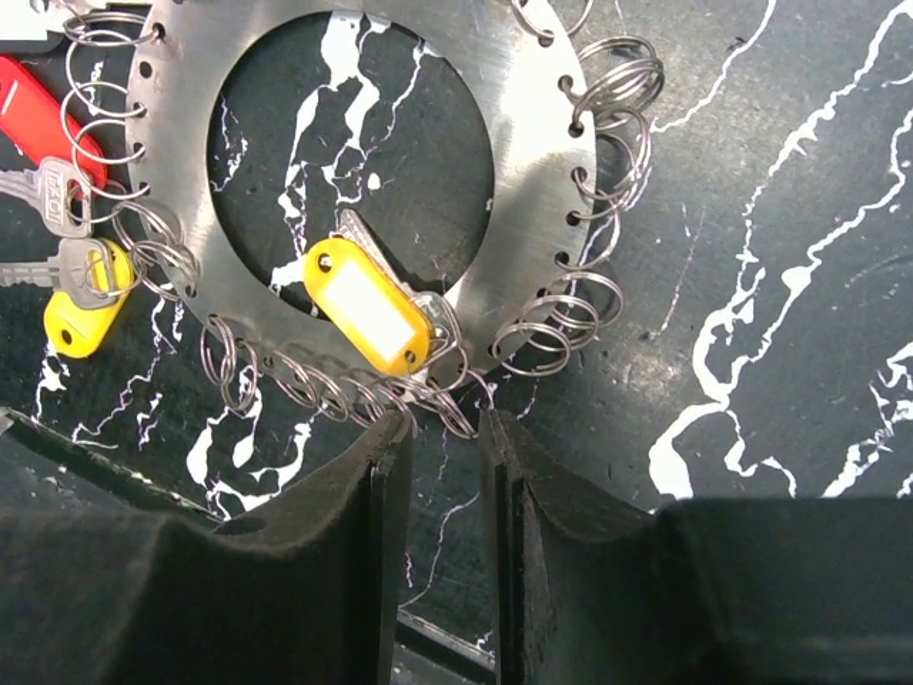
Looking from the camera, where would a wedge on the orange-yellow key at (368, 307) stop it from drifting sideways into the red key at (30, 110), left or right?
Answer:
Left
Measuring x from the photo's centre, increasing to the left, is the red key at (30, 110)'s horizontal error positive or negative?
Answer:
Positive
